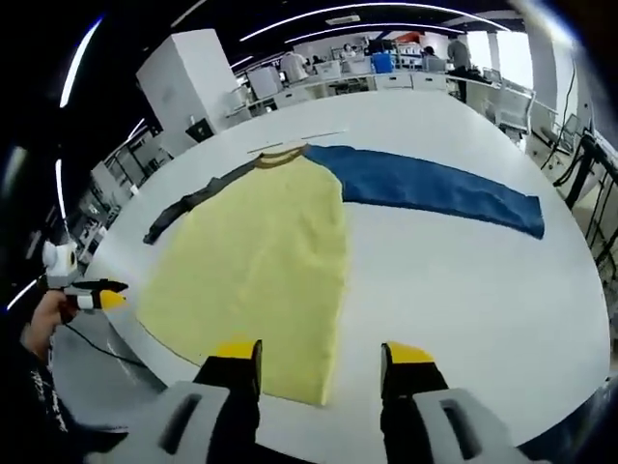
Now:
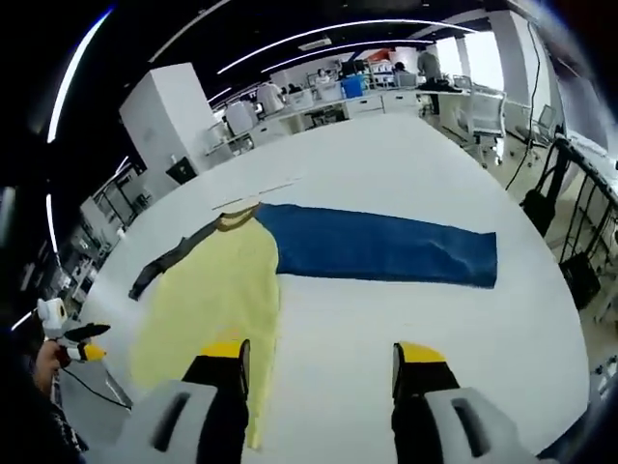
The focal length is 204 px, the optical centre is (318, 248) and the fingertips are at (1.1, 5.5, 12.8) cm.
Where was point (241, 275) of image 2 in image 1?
[292, 206]
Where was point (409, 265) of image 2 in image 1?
[476, 208]
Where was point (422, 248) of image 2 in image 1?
[483, 197]
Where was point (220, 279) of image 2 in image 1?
[266, 210]
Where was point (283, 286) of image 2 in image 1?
[349, 213]
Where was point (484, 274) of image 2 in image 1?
[535, 227]
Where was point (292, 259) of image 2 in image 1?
[356, 190]
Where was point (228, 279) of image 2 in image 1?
[274, 211]
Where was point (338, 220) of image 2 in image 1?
[401, 163]
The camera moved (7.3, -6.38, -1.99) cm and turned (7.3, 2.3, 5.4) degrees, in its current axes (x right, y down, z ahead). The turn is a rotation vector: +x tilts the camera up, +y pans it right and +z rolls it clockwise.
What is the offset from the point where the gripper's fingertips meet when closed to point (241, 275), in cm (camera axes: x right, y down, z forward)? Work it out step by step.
Match in image 1: (292, 206)
Lens distortion: too large to triangulate
Depth: about 30.6 cm
Right of the camera: about -12.2 cm
Down from the camera: about 4.4 cm
From the fingertips = (right, down, depth) - fingertips = (-12.2, 4.4, 30.6) - (1.1, 5.5, 12.8) = (-13.3, -1.1, 17.8) cm
Between the fingers? no
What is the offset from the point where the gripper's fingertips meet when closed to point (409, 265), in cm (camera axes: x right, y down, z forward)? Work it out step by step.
Match in image 1: (476, 208)
Lens distortion: too large to triangulate
Depth: about 22.9 cm
Right of the camera: about 11.0 cm
Down from the camera: about 2.1 cm
From the fingertips = (right, down, depth) - fingertips = (11.0, 2.1, 22.9) - (1.1, 5.5, 12.8) = (9.9, -3.4, 10.1) cm
Between the fingers? no
